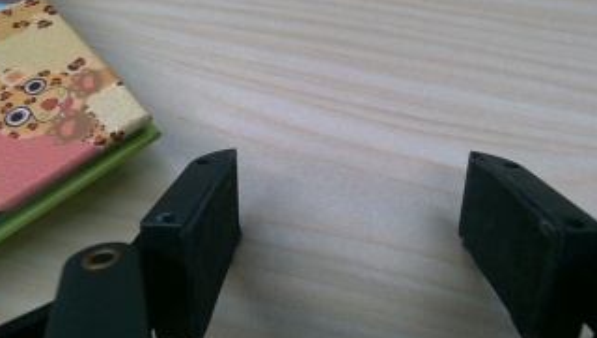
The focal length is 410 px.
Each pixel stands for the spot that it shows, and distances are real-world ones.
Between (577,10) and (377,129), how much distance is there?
0.10m

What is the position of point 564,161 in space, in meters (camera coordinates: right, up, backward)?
(0.078, 0.002, -0.116)

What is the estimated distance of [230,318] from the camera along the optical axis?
9.8 cm

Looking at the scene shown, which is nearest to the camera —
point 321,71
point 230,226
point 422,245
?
point 230,226

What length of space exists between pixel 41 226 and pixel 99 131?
4.0 cm

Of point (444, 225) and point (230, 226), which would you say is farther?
point (444, 225)

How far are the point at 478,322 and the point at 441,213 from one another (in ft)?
0.09

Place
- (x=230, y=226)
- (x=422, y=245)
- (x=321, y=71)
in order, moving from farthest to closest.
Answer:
(x=321, y=71) > (x=422, y=245) > (x=230, y=226)

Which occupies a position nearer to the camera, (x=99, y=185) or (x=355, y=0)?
(x=99, y=185)

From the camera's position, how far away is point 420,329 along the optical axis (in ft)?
0.31

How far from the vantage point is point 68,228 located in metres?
0.11

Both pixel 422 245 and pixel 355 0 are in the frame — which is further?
pixel 355 0

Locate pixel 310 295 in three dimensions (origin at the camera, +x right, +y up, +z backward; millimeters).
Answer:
(3, -31, -100)

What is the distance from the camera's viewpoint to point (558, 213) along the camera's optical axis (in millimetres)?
64

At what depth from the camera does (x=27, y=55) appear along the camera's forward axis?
101mm

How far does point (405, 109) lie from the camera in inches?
4.97

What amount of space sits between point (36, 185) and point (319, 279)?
0.217 feet

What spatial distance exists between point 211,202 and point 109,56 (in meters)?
0.10

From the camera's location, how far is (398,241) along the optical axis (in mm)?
106

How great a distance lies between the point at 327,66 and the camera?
0.14 meters

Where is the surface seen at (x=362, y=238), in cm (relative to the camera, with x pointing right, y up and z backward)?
(1.7, -1.8, -10.7)

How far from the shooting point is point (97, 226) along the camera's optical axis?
110mm

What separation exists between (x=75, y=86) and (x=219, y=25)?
64 mm
